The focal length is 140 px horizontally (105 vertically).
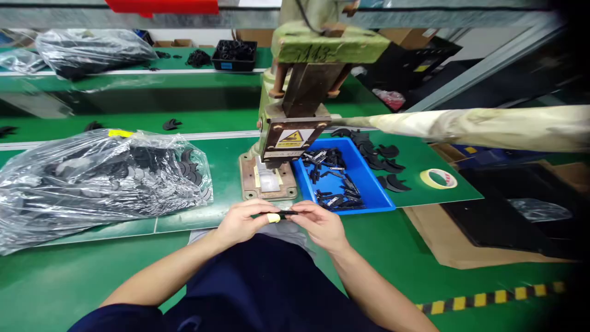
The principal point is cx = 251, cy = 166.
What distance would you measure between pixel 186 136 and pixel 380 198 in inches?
24.35

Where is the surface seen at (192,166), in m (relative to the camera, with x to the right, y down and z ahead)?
(-0.200, 0.002, 0.487)

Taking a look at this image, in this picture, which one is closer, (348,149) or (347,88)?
(348,149)

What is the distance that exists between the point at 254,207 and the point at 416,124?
23.8 cm

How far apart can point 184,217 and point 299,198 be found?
34.6cm

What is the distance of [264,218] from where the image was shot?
0.884ft

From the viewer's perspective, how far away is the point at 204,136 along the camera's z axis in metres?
0.495

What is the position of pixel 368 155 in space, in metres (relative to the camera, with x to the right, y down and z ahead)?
(0.424, -0.052, 0.524)

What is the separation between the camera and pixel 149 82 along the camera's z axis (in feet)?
3.159

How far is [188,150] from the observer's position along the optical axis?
20.20 inches

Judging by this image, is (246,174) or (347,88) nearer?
(246,174)

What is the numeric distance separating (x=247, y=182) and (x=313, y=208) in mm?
206

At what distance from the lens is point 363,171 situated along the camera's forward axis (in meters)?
0.428

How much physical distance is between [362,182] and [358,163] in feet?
0.255

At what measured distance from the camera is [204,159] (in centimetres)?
50.0

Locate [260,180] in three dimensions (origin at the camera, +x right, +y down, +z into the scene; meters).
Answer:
(0.025, 0.053, 0.412)

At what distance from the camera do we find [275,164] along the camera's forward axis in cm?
33.2

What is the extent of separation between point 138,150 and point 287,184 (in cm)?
46.2

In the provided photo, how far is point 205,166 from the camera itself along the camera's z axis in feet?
1.594

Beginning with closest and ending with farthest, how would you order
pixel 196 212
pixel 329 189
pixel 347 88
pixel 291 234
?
pixel 196 212 → pixel 329 189 → pixel 291 234 → pixel 347 88

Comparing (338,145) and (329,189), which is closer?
(329,189)

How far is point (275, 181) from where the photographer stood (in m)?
0.404

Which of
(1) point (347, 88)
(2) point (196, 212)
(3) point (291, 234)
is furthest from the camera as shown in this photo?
(1) point (347, 88)
